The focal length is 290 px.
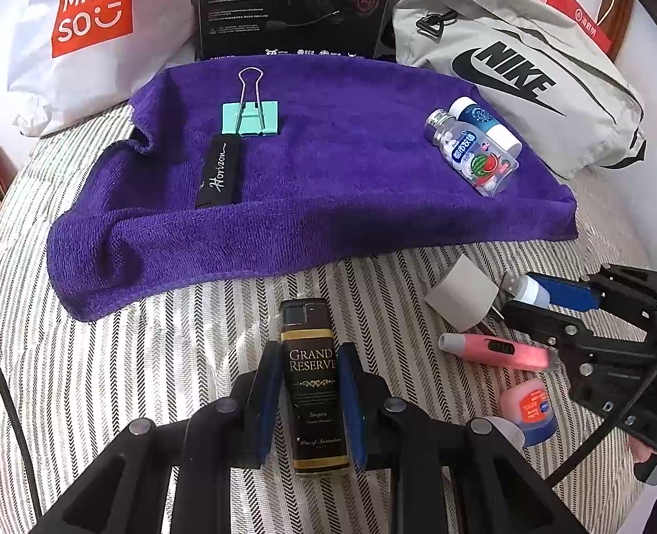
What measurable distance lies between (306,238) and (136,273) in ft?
0.280

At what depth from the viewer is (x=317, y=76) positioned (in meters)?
0.236

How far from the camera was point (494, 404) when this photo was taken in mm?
123

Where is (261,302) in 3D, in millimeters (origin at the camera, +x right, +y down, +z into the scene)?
(-32, 17, 135)

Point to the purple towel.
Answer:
[337, 186]

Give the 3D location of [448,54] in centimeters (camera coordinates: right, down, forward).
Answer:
(14.7, -25.2, 25.0)

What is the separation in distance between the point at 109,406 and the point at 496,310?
207mm

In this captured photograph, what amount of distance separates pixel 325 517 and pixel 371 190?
0.182 m

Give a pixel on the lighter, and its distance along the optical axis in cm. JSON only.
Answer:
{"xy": [316, 383], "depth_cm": 11.1}

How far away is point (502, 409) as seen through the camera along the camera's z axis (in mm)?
116

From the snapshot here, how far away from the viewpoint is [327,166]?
183mm

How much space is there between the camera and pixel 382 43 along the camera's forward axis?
31.8 centimetres

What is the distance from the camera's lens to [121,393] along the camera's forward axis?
0.100 m

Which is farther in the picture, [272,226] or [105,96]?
[105,96]

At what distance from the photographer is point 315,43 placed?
264 millimetres

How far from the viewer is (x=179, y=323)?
0.123m

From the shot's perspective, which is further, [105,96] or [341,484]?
[105,96]

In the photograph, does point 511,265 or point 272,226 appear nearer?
point 272,226

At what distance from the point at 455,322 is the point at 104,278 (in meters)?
0.174
